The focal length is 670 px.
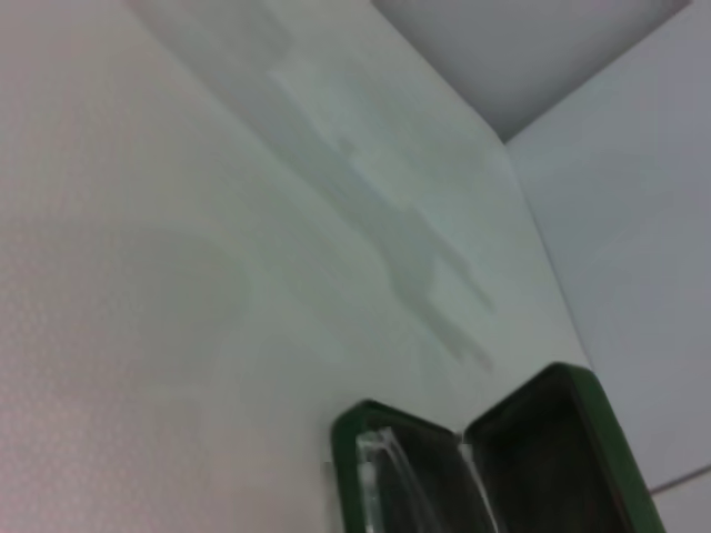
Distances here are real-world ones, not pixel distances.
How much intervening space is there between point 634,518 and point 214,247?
0.168 metres

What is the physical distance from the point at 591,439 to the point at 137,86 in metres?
0.211

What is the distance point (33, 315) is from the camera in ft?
0.579

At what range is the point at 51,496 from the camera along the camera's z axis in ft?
0.515

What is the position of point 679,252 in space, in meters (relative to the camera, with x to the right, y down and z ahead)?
(0.234, -0.012, 0.501)

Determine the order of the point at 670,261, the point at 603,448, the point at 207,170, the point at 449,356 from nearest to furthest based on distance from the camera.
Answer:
the point at 603,448, the point at 207,170, the point at 449,356, the point at 670,261

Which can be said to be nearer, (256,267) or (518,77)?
(256,267)

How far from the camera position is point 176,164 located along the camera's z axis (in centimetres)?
25.4

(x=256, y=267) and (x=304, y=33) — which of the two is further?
(x=304, y=33)

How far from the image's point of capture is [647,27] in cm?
60.8

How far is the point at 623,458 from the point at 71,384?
176 mm

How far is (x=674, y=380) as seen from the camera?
467 mm

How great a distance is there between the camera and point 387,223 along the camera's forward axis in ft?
1.230

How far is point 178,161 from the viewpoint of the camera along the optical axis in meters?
0.256

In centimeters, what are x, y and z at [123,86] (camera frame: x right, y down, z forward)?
(-8.9, -6.8, 25.4)

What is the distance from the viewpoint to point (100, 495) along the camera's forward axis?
6.55 inches

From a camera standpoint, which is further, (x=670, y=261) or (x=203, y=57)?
(x=670, y=261)

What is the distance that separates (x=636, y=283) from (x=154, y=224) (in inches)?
15.85

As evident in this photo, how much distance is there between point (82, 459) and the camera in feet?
0.548

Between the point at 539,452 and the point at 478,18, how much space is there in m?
0.447

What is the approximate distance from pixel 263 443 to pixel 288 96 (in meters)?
0.207

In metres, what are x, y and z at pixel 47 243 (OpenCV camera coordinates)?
(-0.089, -0.007, 0.190)

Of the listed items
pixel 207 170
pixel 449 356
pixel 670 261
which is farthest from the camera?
pixel 670 261
